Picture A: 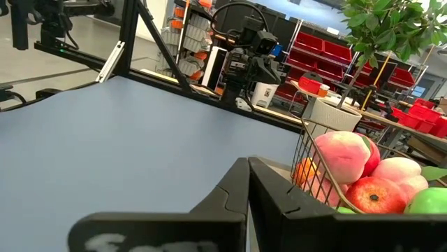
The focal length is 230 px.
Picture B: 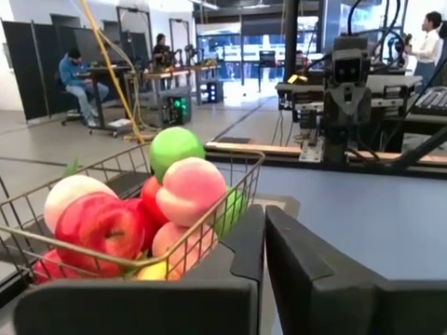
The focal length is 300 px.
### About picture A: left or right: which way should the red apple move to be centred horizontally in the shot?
left

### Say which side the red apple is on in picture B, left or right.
left

